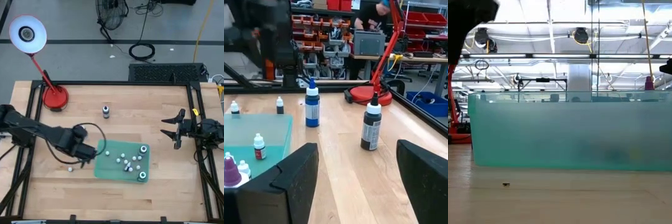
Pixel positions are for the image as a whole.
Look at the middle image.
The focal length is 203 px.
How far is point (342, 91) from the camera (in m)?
0.743
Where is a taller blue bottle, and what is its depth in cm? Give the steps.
Pixel: (312, 102)
Opposite edges: (312, 77), (312, 127)
Apparent span = 127 - 77 = 50 px
Physical span ~ 11.6 cm
Distance = focal length * physical span / apparent span = 203 * 11.6 / 50 = 47.1 cm
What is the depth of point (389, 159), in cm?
37.7
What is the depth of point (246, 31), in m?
0.384
